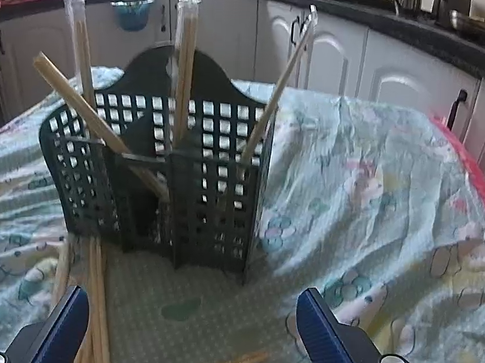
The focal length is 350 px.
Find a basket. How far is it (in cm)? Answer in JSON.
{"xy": [210, 220], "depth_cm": 25.3}
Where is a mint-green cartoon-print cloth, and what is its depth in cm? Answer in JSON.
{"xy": [373, 215], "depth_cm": 33.2}
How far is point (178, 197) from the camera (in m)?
0.25
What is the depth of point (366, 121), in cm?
51.5
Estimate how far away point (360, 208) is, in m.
0.34
